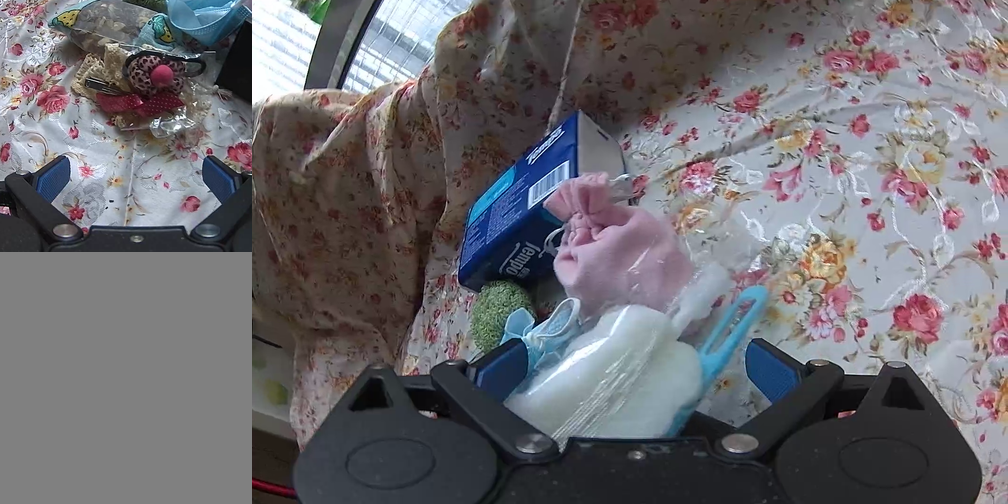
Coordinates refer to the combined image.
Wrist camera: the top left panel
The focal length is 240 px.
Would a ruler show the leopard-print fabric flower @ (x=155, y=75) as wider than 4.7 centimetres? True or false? False.
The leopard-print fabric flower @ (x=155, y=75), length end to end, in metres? About 0.040 metres.
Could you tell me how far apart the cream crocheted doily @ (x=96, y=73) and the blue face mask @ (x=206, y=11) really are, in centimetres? About 10.4 centimetres.
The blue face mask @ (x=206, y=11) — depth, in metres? About 0.183 metres.
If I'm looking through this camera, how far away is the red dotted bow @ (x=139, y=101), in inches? About 6.8 inches.
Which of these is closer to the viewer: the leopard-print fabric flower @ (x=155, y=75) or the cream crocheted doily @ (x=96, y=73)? The leopard-print fabric flower.
